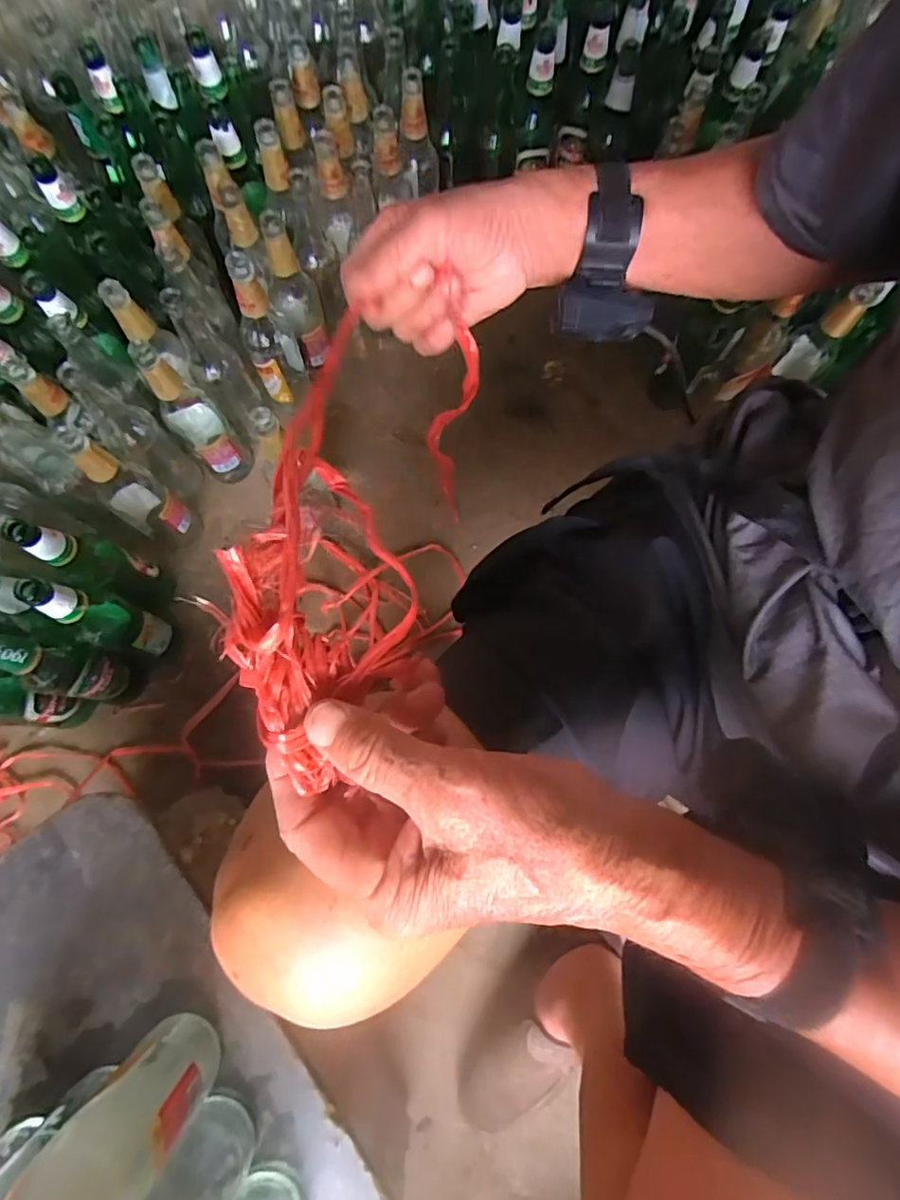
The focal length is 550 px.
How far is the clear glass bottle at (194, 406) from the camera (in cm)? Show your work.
Opposite edges: (129, 350), (249, 473)
True size ≈ 22.8 cm
Apparent size = √((249 - 129)² + (473 - 350)²) = 172 px
Depth = focal length × true size / apparent size = 550 × 22.8 / 172 = 72.9 cm
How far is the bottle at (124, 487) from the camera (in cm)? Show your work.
Opposite edges: (54, 433), (193, 527)
True size ≈ 21.3 cm
Apparent size = √((193 - 54)² + (527 - 433)²) = 168 px
Depth = focal length × true size / apparent size = 550 × 21.3 / 168 = 69.7 cm
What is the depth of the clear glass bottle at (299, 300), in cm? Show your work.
Opposite edges: (261, 221), (327, 353)
True size ≈ 20.6 cm
Apparent size = √((327 - 261)² + (353 - 221)²) = 148 px
Depth = focal length × true size / apparent size = 550 × 20.6 / 148 = 76.6 cm
